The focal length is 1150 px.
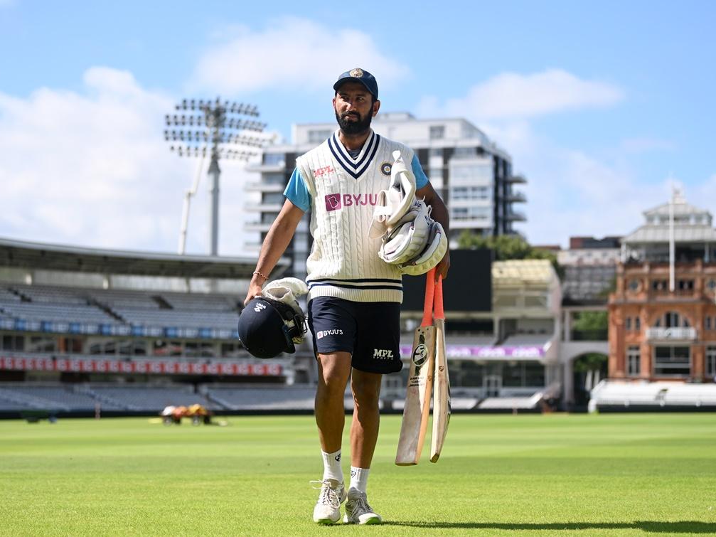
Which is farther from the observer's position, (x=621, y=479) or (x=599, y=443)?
(x=599, y=443)

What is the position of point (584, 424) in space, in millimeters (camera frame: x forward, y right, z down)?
(37384, 7315, 5061)

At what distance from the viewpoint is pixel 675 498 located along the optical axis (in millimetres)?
8084

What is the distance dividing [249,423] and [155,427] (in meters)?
5.47

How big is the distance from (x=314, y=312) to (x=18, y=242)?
220 ft

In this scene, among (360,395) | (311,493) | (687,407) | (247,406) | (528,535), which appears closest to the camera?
(528,535)

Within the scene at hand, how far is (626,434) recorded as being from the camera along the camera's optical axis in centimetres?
2651

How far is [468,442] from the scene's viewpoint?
2244cm

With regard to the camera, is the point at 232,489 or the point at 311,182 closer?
the point at 311,182

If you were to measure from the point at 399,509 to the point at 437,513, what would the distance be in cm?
38

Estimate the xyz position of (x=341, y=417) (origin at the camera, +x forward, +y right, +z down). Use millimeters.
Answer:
(7117, -101, 917)

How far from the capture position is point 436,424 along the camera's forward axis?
6794 millimetres

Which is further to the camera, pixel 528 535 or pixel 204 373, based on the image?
pixel 204 373

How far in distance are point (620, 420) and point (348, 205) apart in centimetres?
3711

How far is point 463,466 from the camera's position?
42.1ft

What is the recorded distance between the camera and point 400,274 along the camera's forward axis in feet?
23.1

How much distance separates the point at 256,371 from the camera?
258 feet

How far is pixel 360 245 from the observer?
6.98m

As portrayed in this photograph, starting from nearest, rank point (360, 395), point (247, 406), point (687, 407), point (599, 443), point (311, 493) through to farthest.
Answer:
point (360, 395), point (311, 493), point (599, 443), point (687, 407), point (247, 406)

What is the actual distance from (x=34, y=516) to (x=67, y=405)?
5987 cm

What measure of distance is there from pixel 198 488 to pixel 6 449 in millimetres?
12442

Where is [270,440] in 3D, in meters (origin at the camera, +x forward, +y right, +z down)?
(25.03, -1.90, 3.74)

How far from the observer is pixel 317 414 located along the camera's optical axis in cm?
703
